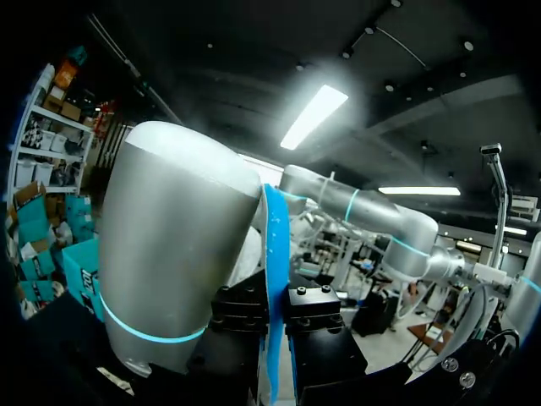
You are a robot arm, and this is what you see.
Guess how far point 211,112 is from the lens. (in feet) Looks like 12.0 ft.
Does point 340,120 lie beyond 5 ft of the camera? yes
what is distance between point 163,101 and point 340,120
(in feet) Close to 11.6 ft.
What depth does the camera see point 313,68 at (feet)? I'd estimate 5.7 ft.
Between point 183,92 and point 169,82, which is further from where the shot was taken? My answer is point 183,92.
